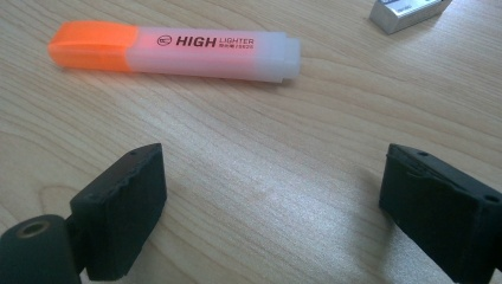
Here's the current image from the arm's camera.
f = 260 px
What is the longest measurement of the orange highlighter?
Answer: 0.120 metres
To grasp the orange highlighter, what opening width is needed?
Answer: 0.022 metres
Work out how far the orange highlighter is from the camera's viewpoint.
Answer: 0.119 metres
